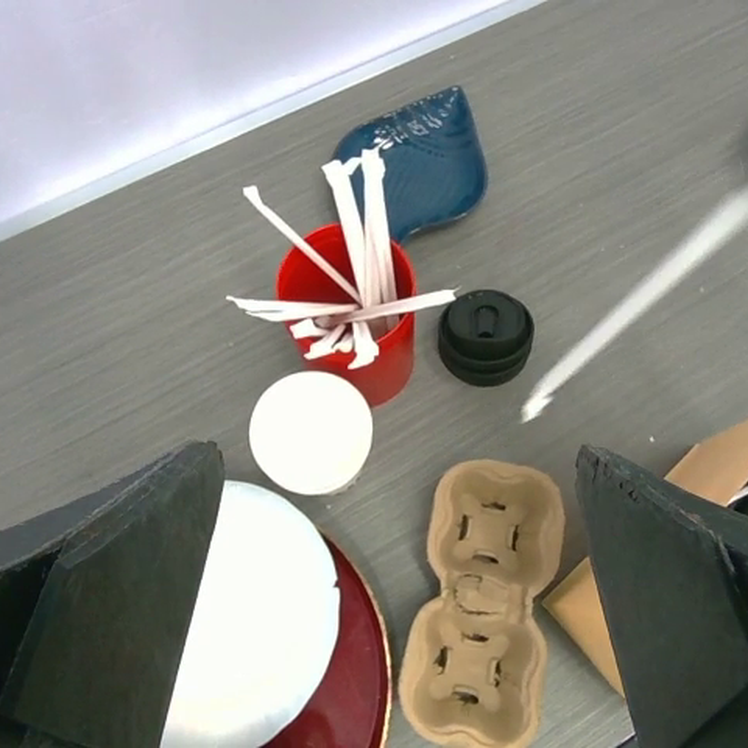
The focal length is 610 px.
What advance is still needed to bring the fingertips level with the red cup? Answer in millimeters. Answer in JSON. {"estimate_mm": 255}
Sideways, where's the red cup compared to the fingertips? Answer in millimeters. Answer in JSON. Positive means right. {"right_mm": -21}
How much left-right adjustment before the fingers are lined up with the paper bag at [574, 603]? Answer in millimeters. Answer in JSON. Use signs: + is right. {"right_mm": 131}
